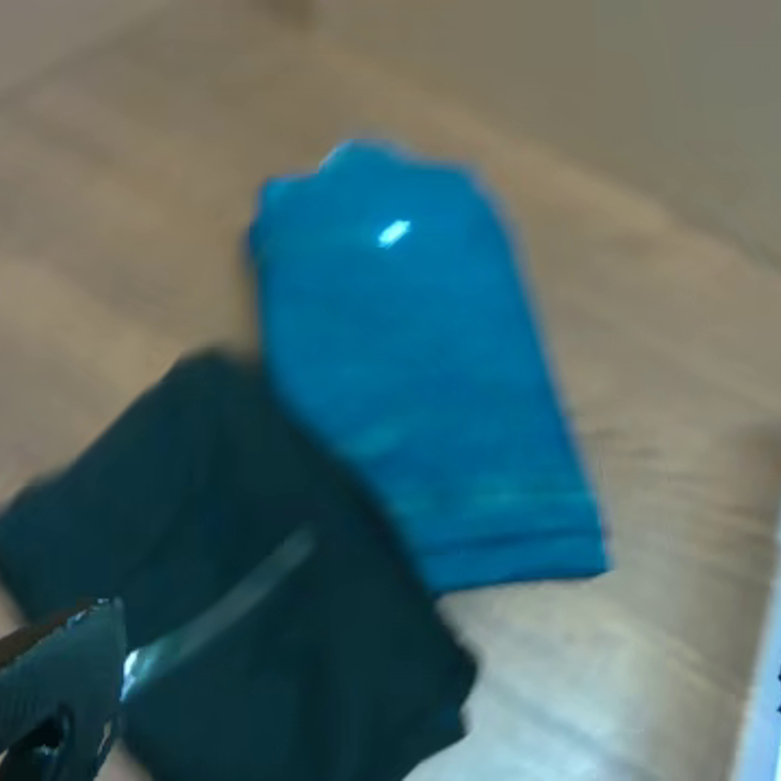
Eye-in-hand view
[INFO] lateral correction for the black garment near (315, 695): left
[INFO] the black garment near (315, 695) range from camera: 12.1 inches
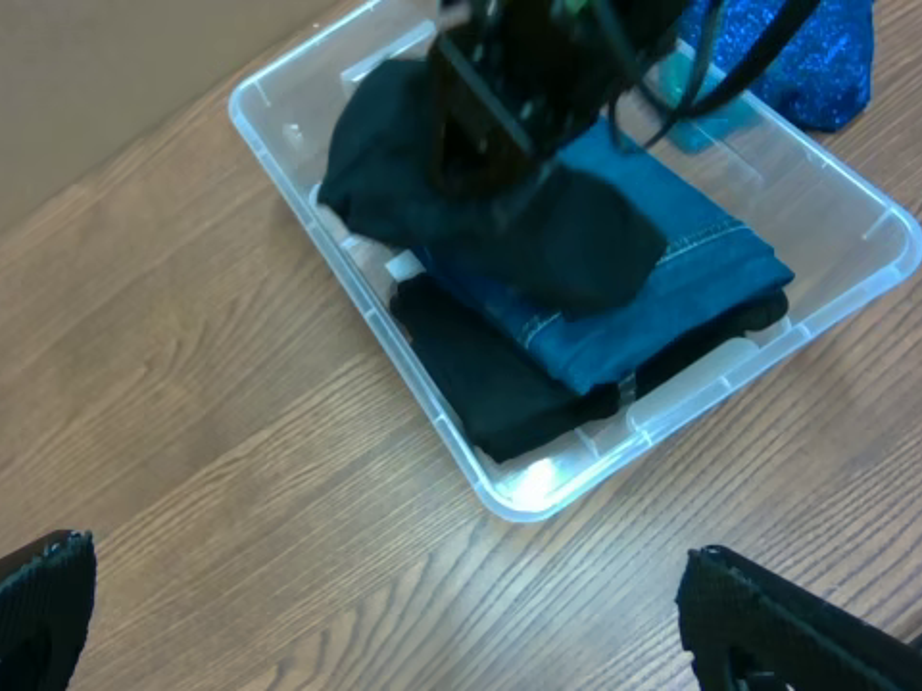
[INFO] lateral correction for the black garment near (558, 238): right
[INFO] the container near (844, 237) range from camera: 14.4 inches
